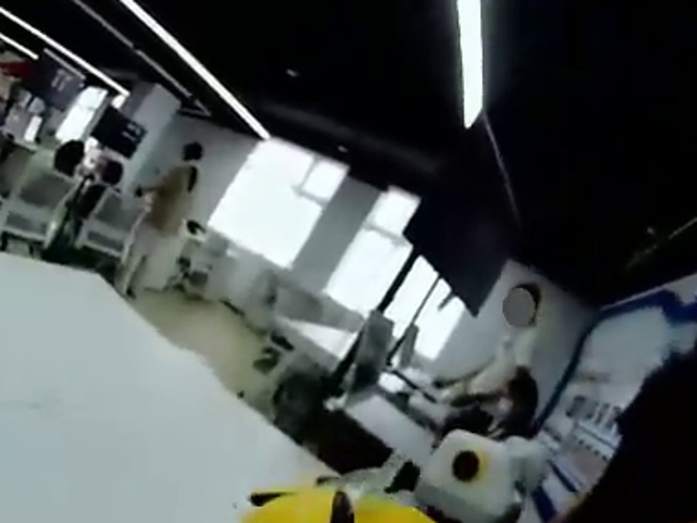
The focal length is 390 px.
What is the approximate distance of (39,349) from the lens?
1.686 feet

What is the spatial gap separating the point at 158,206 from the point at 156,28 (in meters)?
1.958

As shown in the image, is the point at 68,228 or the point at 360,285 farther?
the point at 360,285

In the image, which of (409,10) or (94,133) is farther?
(94,133)

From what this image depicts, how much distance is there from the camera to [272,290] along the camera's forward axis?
4836 millimetres

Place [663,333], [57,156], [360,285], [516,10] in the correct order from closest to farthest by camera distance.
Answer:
[516,10]
[57,156]
[663,333]
[360,285]

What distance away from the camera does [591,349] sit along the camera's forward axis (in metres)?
3.552

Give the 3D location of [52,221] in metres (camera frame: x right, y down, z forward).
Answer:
(-2.007, -0.349, 2.082)

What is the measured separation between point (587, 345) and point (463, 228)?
384.0 cm

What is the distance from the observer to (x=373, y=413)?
0.976 meters

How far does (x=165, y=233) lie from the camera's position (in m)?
3.361

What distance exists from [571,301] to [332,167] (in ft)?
11.817

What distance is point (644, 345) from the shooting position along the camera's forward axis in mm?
2399

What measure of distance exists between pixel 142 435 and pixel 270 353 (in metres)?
1.930

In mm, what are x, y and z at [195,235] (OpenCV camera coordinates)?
(-1814, -338, 4383)

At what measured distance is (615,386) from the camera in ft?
8.212

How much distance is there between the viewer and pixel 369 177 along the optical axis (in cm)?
519.7

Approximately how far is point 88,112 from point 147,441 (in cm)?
634.9

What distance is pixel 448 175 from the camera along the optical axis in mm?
810

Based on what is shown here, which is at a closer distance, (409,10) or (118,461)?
(118,461)

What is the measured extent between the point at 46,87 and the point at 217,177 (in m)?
3.414

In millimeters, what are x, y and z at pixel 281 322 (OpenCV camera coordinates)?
(-416, 373, 2374)

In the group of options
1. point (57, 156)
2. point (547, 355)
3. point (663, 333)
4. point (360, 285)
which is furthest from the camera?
point (360, 285)
